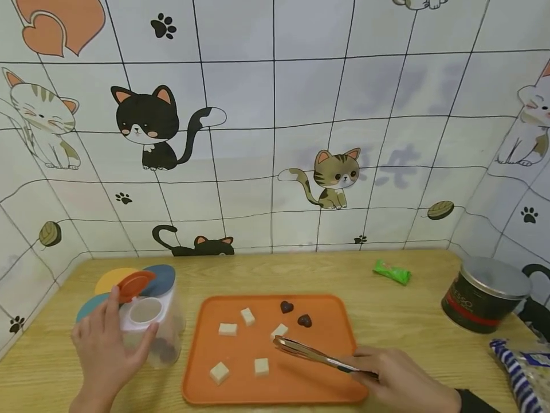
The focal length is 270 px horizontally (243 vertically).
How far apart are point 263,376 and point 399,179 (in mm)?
527

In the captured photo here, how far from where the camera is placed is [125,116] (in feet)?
1.499

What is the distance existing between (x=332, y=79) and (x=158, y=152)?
0.345 metres

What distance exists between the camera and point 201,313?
55.1 centimetres

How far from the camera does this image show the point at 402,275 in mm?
648

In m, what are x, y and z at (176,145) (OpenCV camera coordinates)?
(-0.182, -0.125, 0.497)

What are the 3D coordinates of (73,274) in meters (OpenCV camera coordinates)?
(-0.491, 0.183, 0.645)

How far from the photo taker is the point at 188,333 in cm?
51.4

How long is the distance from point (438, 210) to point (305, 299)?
0.407 meters

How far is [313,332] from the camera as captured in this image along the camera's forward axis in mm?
518

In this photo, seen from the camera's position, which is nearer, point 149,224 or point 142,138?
point 142,138

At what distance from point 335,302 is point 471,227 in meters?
0.392

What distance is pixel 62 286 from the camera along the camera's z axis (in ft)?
2.012

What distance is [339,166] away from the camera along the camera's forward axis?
604 millimetres

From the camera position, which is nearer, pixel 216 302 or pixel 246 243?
pixel 216 302

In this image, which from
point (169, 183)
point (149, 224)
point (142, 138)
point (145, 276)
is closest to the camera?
point (145, 276)

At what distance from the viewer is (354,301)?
23.61 inches

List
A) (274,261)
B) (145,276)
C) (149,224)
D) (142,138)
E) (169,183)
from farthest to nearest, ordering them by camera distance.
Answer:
(274,261) → (149,224) → (169,183) → (142,138) → (145,276)

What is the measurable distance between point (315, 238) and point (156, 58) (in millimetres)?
543

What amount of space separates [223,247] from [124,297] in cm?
32.4

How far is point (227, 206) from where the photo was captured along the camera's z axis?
612mm

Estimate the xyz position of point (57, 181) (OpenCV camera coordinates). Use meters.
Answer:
(-0.451, -0.057, 0.547)

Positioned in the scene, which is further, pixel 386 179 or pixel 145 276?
pixel 386 179
